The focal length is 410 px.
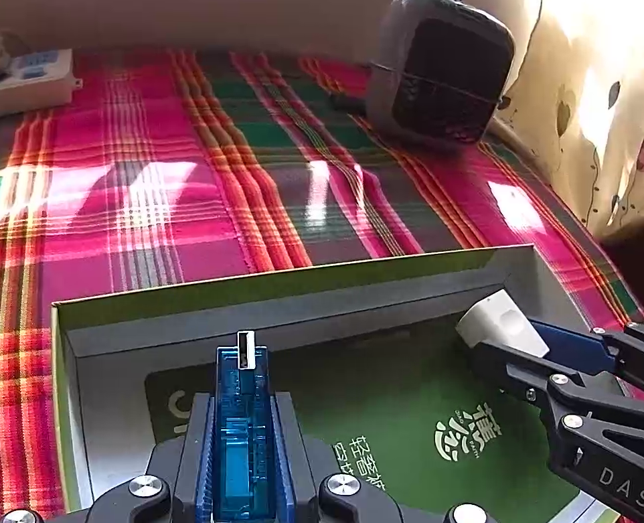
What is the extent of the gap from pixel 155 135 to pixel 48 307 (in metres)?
0.152

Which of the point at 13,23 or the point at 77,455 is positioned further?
the point at 13,23

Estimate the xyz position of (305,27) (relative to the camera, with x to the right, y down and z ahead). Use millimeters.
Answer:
(-6, -266, 416)

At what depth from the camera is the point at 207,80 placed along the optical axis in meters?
0.336

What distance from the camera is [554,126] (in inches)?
19.96

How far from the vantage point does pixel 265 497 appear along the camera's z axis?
0.092 metres

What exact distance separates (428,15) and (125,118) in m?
0.238

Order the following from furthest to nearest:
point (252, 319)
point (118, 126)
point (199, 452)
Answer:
1. point (118, 126)
2. point (252, 319)
3. point (199, 452)

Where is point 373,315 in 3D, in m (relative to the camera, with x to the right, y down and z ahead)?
(0.024, 0.024, 0.188)

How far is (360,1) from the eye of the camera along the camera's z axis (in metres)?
0.412

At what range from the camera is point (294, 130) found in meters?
0.306

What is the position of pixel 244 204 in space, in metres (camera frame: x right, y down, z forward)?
(-0.042, -0.032, 0.224)

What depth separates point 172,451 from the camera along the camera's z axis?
8.2cm

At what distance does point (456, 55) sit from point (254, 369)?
0.959 feet

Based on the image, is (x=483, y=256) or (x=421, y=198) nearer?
(x=483, y=256)

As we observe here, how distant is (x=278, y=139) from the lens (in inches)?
11.40

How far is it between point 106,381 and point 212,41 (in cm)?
38.4

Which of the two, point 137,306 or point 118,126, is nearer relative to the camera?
point 137,306

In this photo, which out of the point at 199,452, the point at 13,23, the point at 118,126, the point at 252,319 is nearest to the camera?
the point at 199,452

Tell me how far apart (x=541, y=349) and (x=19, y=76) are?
1.256 ft

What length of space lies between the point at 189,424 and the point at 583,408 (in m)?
0.130

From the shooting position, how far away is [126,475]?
0.111 meters

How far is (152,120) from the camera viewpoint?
266 mm
